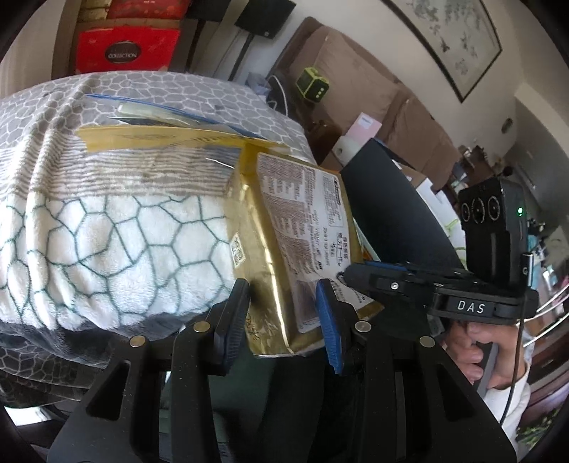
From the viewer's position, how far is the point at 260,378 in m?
0.11

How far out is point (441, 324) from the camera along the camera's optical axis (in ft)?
0.78

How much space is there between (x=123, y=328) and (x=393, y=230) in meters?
0.34

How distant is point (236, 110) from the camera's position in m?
0.29

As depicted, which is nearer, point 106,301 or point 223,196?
point 106,301

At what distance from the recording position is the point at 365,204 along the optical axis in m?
0.34

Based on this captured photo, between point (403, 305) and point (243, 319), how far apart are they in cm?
20.5

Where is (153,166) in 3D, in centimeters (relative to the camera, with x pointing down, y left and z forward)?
(-5.5, 11.1, 16.0)

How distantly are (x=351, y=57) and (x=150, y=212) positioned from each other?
1071mm

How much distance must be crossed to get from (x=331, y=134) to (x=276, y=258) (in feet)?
1.65

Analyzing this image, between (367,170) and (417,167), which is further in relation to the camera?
(417,167)

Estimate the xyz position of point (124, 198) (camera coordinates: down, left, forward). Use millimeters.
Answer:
(-23, 117, 131)

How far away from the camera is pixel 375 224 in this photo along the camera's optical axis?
330 mm

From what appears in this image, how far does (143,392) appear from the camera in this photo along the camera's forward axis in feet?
0.14

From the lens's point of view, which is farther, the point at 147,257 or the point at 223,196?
the point at 223,196

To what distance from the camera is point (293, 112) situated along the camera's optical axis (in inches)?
24.22

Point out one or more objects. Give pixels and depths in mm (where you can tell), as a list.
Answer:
- blue-edged plastic bag (170, 113)
- gold pouch (295, 232): 139 mm
- patterned blanket (106, 232): 110 mm

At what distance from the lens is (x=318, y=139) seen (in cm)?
52.9
